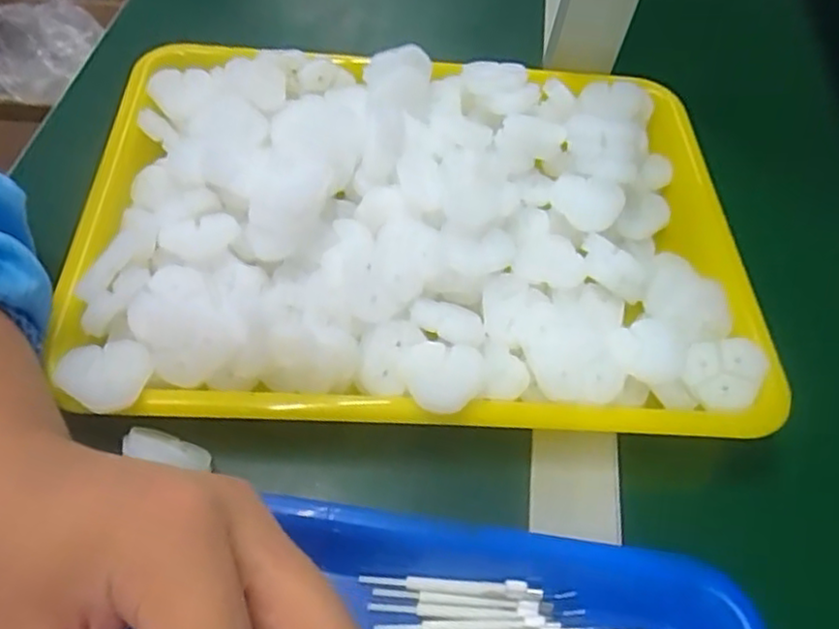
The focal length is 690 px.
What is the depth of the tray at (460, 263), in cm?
36.2
